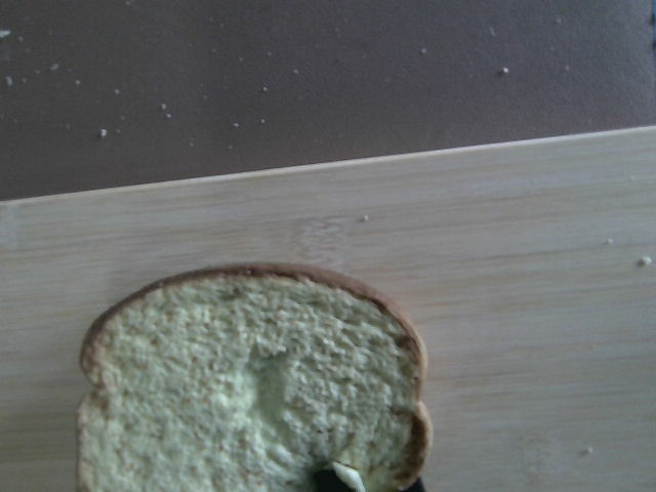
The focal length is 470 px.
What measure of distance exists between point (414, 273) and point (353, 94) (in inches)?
2.60

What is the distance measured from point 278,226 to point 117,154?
2.63 inches

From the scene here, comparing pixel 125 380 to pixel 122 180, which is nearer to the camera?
pixel 125 380

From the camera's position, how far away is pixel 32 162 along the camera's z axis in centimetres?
17.5

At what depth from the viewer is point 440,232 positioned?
0.528 ft

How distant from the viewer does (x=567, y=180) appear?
15.7 cm

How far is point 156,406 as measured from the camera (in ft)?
0.50

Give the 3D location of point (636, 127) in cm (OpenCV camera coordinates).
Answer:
(10.5, -4.0, 16.2)

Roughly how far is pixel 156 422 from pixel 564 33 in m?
0.19

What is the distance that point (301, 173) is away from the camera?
0.524ft

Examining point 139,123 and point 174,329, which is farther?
point 139,123

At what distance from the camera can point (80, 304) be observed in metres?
0.17

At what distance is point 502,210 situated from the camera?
15.9cm

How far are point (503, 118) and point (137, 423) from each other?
0.16 meters

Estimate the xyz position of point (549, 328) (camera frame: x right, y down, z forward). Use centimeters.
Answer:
(7.5, 2.9, 16.2)

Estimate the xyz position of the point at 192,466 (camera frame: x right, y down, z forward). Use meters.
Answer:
(-0.044, 0.072, 0.153)

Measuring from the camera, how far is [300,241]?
0.16m

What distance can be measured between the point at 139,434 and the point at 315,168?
0.341 feet

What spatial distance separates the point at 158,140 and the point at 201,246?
43 mm

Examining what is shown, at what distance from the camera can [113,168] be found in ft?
0.57
